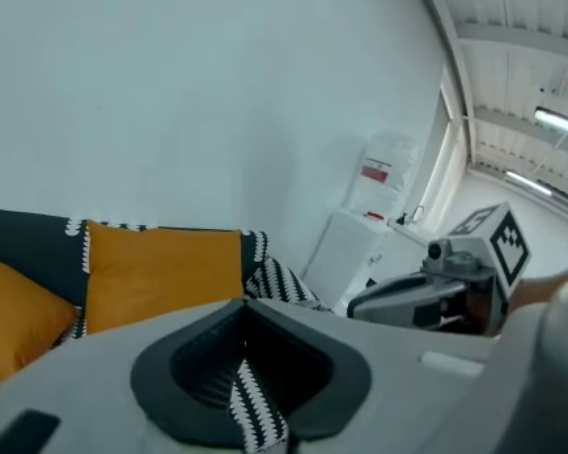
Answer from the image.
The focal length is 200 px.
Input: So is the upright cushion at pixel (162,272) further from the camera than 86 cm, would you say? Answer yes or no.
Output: No
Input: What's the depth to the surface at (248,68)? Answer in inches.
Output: Roughly 21.7 in
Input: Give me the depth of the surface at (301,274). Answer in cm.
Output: Roughly 130.4 cm
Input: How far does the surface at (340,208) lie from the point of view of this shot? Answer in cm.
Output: Roughly 119.0 cm
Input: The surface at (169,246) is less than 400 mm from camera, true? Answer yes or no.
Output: No
